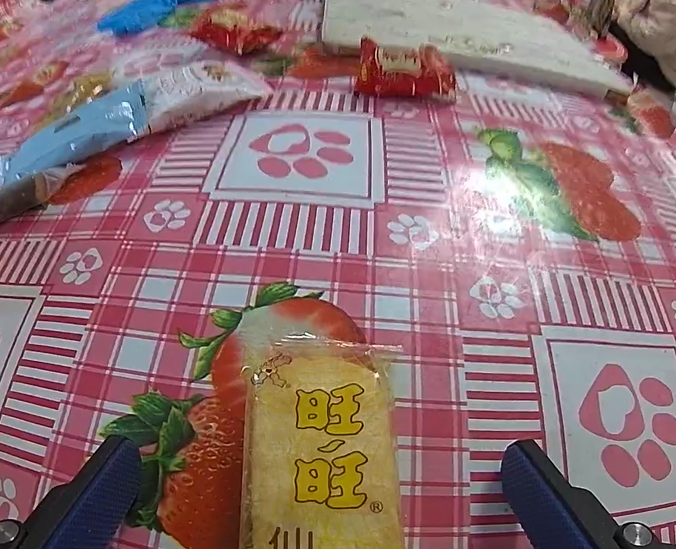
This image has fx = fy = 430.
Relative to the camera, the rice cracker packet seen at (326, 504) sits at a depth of 0.086 metres.
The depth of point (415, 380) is 0.123 metres.
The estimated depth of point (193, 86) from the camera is 0.199 metres.
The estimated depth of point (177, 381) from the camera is 0.119 metres.
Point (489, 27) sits 0.313 metres from the camera.
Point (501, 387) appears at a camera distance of 0.121 metres.
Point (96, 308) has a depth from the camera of 0.133 metres.
